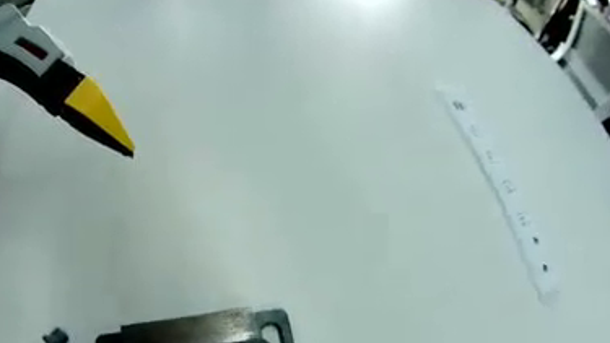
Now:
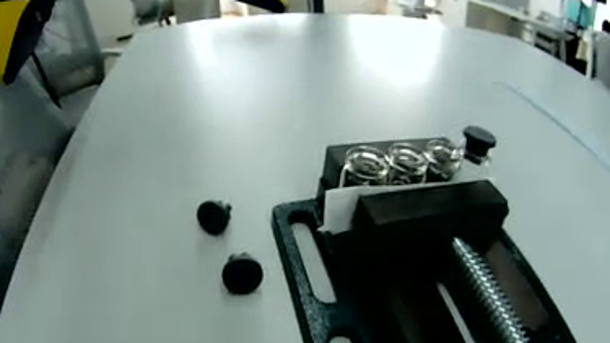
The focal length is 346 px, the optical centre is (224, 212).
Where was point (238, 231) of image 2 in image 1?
out of view
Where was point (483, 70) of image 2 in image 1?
[426, 71]
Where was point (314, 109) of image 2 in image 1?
[174, 173]
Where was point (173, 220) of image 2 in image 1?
[32, 331]
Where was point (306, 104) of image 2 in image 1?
[168, 164]
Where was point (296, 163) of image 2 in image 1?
[132, 270]
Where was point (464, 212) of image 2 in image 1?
out of view
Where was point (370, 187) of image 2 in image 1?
out of view
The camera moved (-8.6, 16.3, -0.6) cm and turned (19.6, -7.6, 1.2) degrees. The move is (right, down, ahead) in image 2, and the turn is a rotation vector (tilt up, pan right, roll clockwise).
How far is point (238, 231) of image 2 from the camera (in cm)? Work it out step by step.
Match in image 1: out of view, so can't triangulate
Depth by eye: about 19.1 cm
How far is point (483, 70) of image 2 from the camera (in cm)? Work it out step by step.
Match in image 1: (426, 71)
Lens distortion: too large to triangulate
Depth by eye: about 40.9 cm
